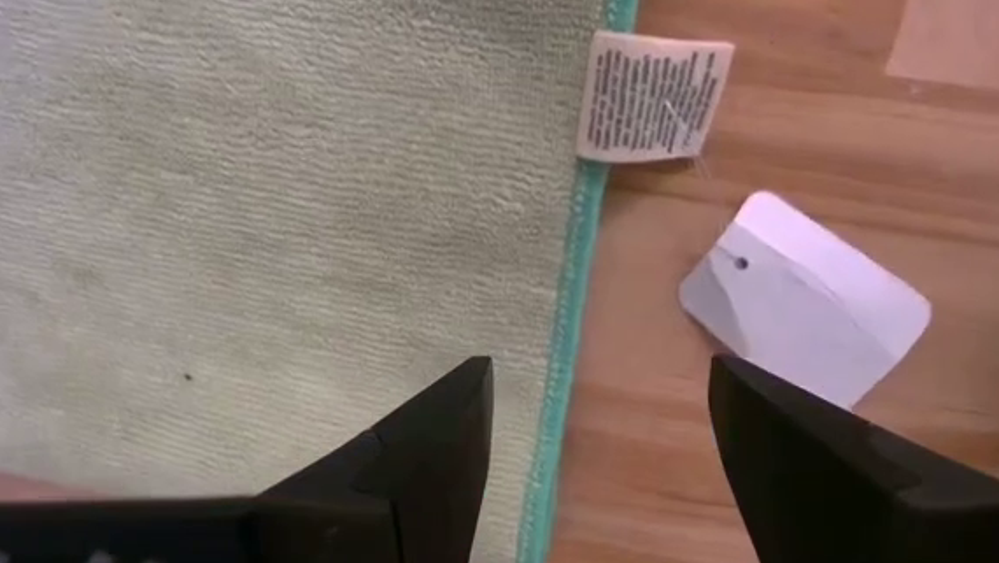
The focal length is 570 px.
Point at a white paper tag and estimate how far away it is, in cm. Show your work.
Position in the image: (807, 316)
Endpoints: (713, 245), (893, 367)
Apparent size = √((893 - 713)² + (367 - 245)²) = 217 px
Actual size ≈ 5.2 cm
Distance from the camera = focal length · actual size / apparent size = 570 · 5.2 / 217 = 13.7 cm
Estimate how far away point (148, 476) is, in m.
0.182
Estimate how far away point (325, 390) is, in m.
0.161
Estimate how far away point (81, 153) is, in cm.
15.0
